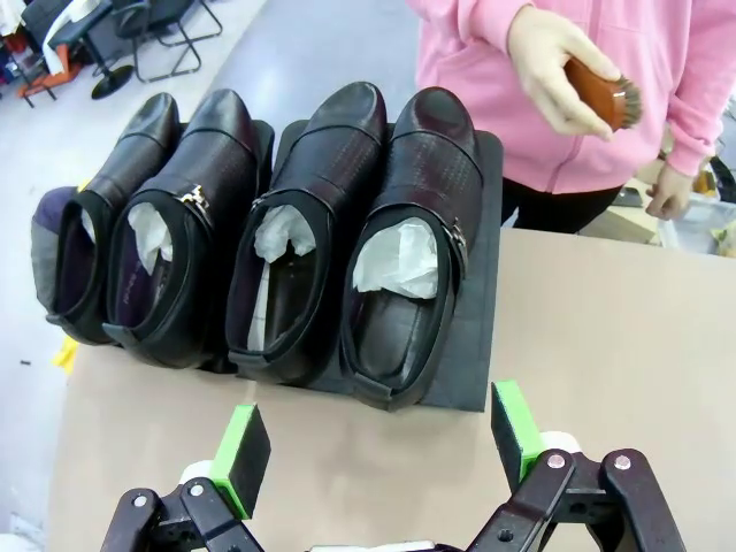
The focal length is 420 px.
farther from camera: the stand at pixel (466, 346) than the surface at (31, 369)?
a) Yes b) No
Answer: b
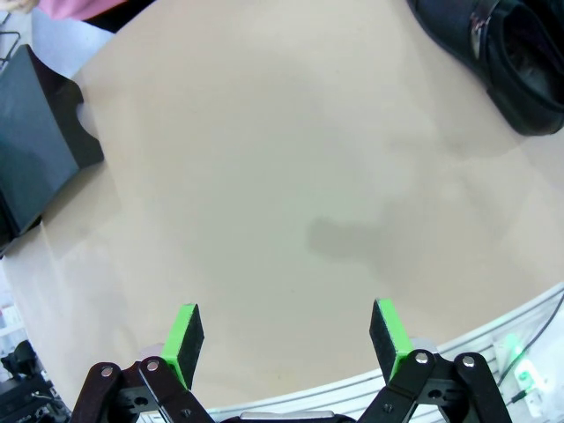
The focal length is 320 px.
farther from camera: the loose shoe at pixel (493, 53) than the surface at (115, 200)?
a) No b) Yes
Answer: a
